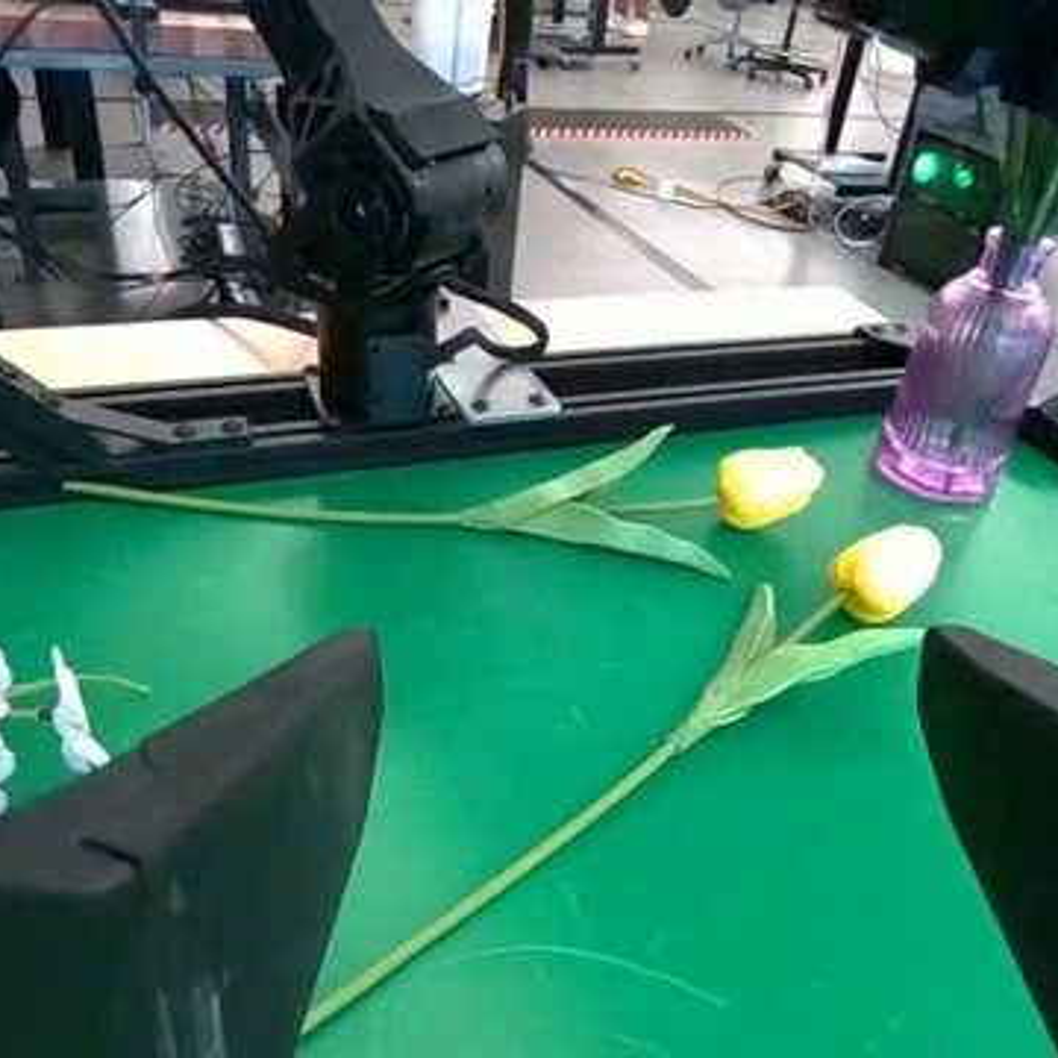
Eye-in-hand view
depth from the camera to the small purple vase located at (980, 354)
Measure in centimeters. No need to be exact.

46 centimeters.

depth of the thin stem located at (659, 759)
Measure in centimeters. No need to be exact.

32 centimeters.

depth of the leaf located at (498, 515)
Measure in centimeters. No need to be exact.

43 centimeters.

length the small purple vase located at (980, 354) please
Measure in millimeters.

129 millimeters.

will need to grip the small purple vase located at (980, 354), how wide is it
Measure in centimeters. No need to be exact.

6 centimeters.

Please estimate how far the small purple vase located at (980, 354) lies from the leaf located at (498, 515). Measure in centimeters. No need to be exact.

25 centimeters.

